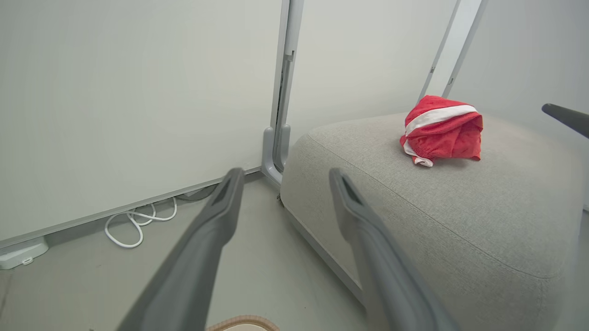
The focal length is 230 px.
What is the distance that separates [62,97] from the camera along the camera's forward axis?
42.7cm

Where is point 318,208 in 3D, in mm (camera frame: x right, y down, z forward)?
(55, 112, 514)

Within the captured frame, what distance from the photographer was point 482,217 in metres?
0.327

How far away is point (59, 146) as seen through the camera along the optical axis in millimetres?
460

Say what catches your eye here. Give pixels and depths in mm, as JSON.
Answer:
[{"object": "light-grey seat", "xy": [460, 221], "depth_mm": 326}]

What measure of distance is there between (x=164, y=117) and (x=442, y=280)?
671 millimetres

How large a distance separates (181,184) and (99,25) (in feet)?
1.444

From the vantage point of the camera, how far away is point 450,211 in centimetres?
33.9

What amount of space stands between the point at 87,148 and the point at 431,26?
58.70 inches

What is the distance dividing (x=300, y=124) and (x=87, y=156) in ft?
2.173

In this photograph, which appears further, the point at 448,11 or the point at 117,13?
the point at 448,11

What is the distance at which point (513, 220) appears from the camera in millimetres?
323

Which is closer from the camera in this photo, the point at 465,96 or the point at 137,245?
the point at 137,245

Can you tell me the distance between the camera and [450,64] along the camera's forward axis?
127.9cm

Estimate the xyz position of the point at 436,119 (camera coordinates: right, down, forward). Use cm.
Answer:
(25.9, -7.5, 40.2)

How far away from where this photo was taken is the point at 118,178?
56.8 cm

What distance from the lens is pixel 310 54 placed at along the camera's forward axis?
76.1cm

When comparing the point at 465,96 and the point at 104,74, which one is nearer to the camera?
the point at 104,74
